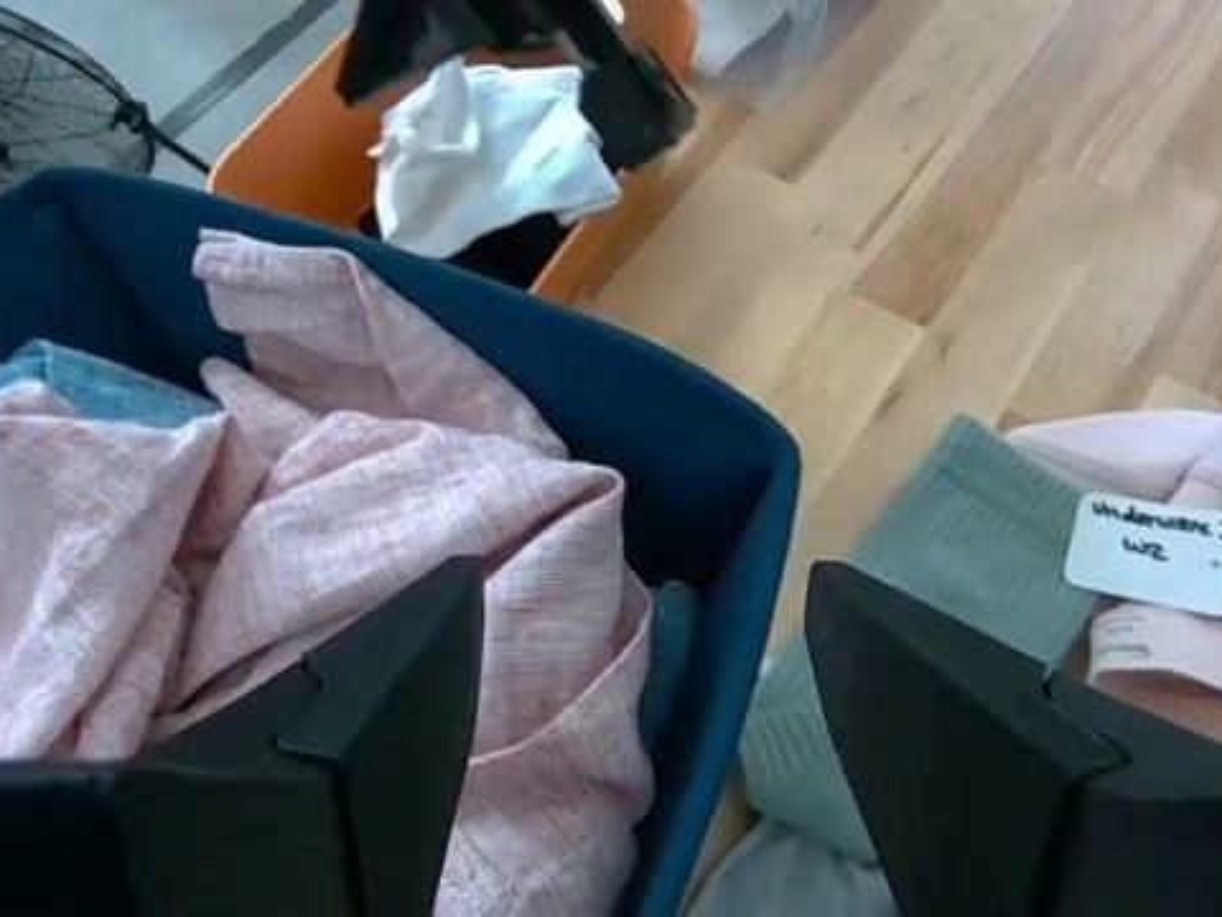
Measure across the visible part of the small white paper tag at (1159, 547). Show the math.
True size ≈ 3.7 cm
Edge pixels: (1148, 604), (1168, 502)
Size in the image = √((1168 - 1148)² + (604 - 502)²) = 104 px
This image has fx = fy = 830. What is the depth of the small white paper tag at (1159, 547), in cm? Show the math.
Distance = focal length · true size / size in the image = 830 · 3.7 / 104 = 29.5 cm
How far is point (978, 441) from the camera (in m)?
0.328
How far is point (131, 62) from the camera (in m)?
1.833
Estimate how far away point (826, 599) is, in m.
0.097
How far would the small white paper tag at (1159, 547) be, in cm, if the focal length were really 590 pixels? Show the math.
Distance = focal length · true size / size in the image = 590 · 3.7 / 104 = 21.0 cm
